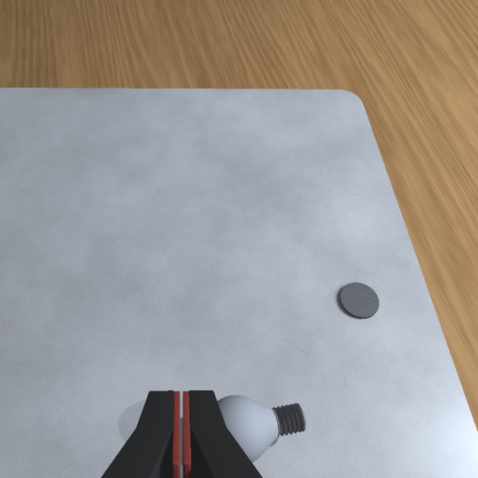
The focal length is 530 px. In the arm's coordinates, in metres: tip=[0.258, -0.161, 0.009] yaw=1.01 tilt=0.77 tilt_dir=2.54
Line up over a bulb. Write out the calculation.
Bulb: at (259, 422)
Where the gripper would land if lowered vertically: (172, 475)
Gap right in the image ≈ 0.034 m
Gap up in the image ≈ 0.014 m
Image right, in the arm's axes = (cos(yaw), sin(yaw)) = (cos(1.01), sin(1.01)) = (0.532, 0.847)
Image up, in the arm's axes = (-sin(yaw), cos(yaw)) = (-0.847, 0.532)
Move = gap right * image right + gap up * image up = 0.034 * (0.532, 0.847) + 0.014 * (-0.847, 0.532) = (0.006, 0.036) m
Goal = tip + move = (0.258, -0.161) + (0.006, 0.036) = (0.264, -0.125) m
Distance to move = sqrt(0.006^2 + 0.036^2) = 0.036 m
Lined up before moving (within 0.02 m)? 0.036 >= 0.02, so no
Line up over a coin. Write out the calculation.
Coin: at (358, 300)
Where the gripper would land if lowered vertically: (172, 475)
Gap right in the image ≈ 0.093 m
Gap up in the image ≈ 0.081 m
Image right, in the arm's axes = (cos(yaw), sin(yaw)) = (cos(1.01), sin(1.01)) = (0.532, 0.847)
Image up, in the arm's axes = (-sin(yaw), cos(yaw)) = (-0.847, 0.532)
Move = gap right * image right + gap up * image up = 0.093 * (0.532, 0.847) + 0.081 * (-0.847, 0.532) = (-0.019, 0.122) m
Goal = tip + move = (0.258, -0.161) + (-0.019, 0.122) = (0.239, -0.039) m
Distance to move = sqrt((-0.019)^2 + 0.122^2) = 0.123 m
Lined up before moving (within 0.02 m)? 0.123 >= 0.02, so no
